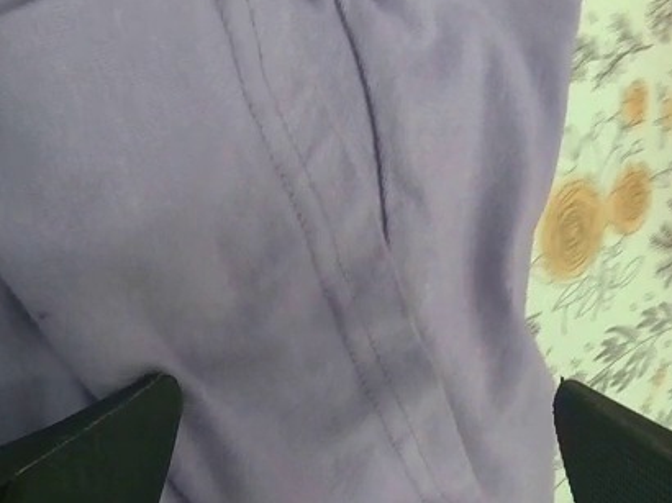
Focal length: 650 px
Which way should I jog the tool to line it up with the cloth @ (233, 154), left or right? left
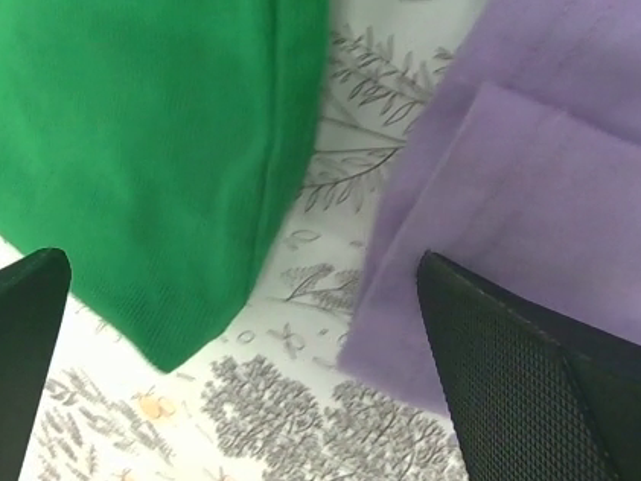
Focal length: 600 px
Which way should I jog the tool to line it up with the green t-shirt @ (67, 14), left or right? left
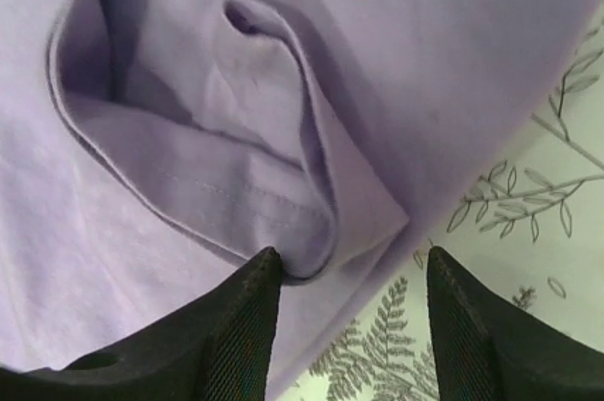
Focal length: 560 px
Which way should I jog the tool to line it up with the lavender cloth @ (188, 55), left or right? left
